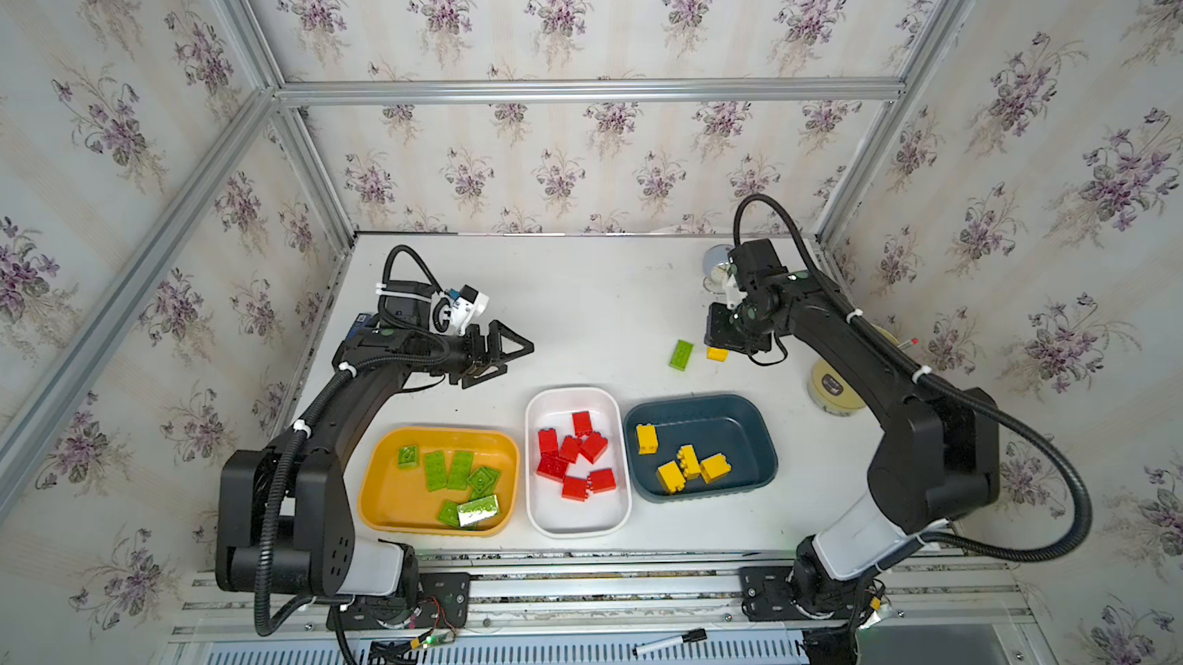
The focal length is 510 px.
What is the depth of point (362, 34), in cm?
95.4
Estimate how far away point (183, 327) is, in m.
0.76
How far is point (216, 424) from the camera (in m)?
0.82
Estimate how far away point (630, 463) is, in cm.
81.8
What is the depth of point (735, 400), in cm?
88.8
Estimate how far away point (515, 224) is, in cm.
125.8
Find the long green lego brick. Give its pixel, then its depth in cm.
(436, 462), 86.6 cm
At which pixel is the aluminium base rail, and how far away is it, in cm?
(649, 621), 73.3 cm
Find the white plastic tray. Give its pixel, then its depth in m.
(578, 436), 0.899 m
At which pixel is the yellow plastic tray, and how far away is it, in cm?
(394, 498), 83.3 cm
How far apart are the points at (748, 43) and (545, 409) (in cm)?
78.3
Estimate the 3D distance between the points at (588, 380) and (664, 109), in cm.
58.6
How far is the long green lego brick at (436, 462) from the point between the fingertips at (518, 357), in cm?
24.2
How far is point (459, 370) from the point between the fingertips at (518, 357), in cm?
10.7
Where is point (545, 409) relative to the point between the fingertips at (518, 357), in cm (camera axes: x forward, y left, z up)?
8.2, -3.9, -10.4
